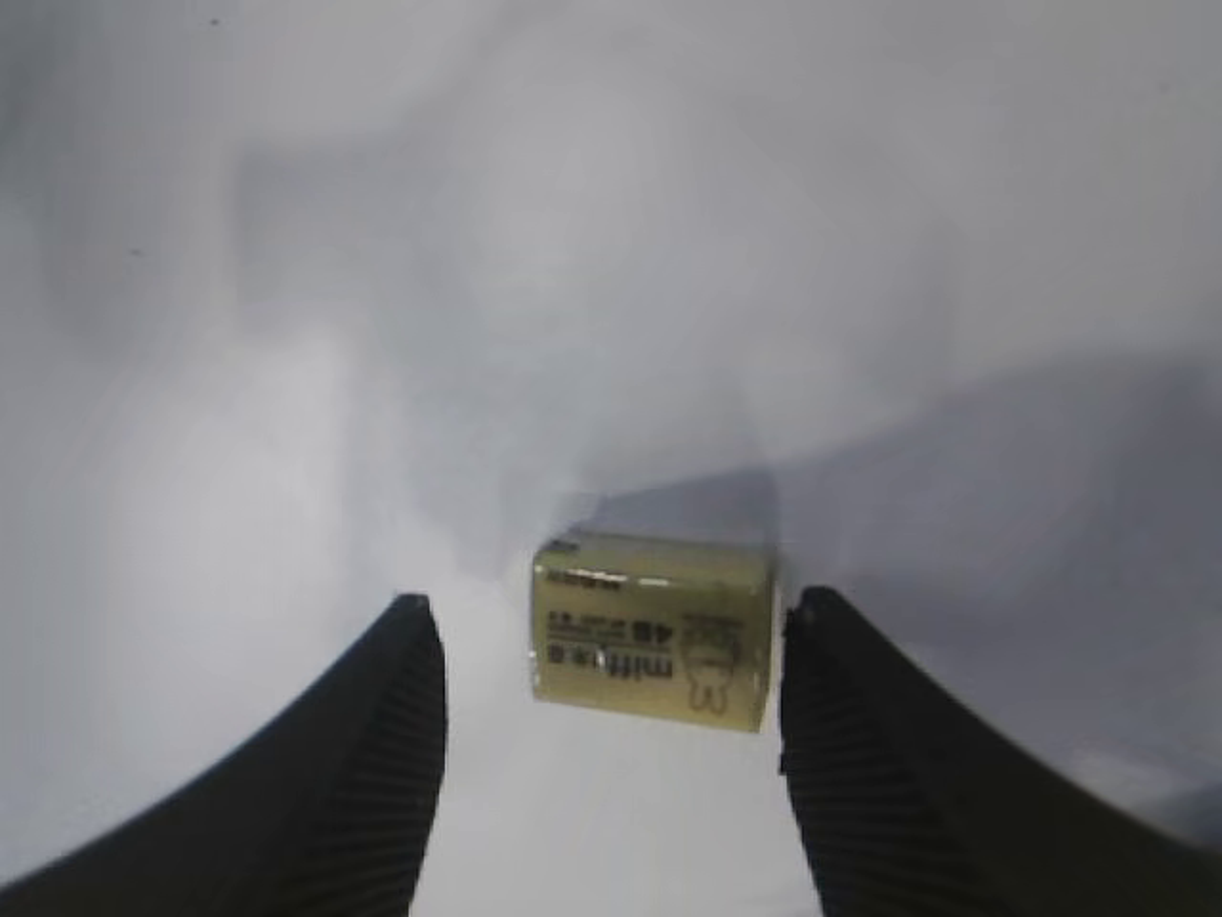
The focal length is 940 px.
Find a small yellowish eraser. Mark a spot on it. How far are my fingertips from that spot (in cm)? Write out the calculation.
Where the fingertips would meet: pixel (605, 618), depth ≈ 12.1 cm
Small yellowish eraser: pixel (646, 625), depth ≈ 11.0 cm
Forward = object depth − fingertip depth = 11.0 − 12.1 = -1.1 cm
Right of the fingertips ≈ 0.5 cm
Down from the fingertips ≈ -0.2 cm
Straight-line distance = √(forward² + right² + down²) = √((-1.1)² + 0.5² + (-0.2)²) = 1.2 cm
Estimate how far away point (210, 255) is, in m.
0.14
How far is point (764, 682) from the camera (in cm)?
10.8
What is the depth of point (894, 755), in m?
0.08
